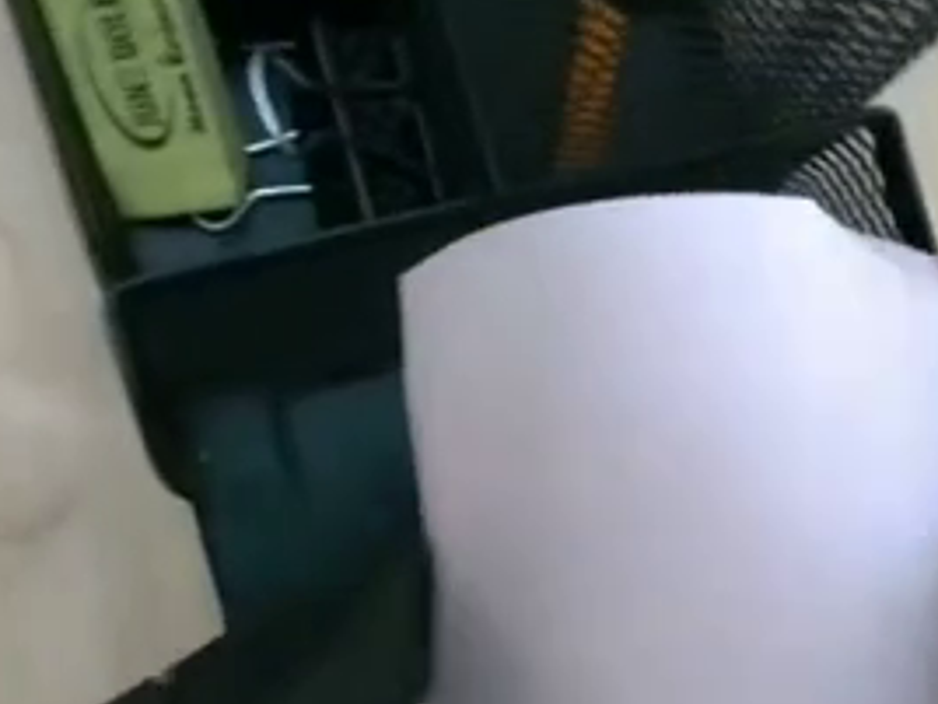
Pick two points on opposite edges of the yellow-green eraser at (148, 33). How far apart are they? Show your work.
True size ≈ 2.1 cm
Edges: (61, 60), (205, 17)
Size in the image = √((205 - 61)² + (60 - 17)²) = 150 px
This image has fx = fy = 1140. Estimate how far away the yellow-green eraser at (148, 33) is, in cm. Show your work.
Distance = focal length · true size / size in the image = 1140 · 2.1 / 150 = 16.0 cm
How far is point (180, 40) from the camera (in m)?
0.160
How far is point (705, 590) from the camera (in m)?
0.092
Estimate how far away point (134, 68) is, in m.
0.160
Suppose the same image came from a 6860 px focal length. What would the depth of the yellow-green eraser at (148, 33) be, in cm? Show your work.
Distance = focal length · true size / size in the image = 6860 · 2.1 / 150 = 96.0 cm
